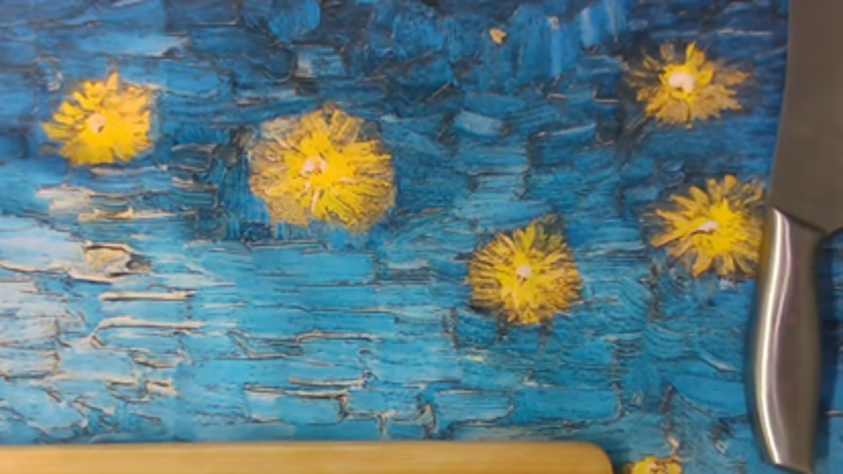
Prompt: Which vertical edge of the picture, left or right, is nearest to the handle?
[A] left
[B] right
Response: B

Prompt: Which way, right or left, should you tell someone standing behind the camera and facing the same way to turn so the handle is straight ahead?
[A] right
[B] left
Response: A

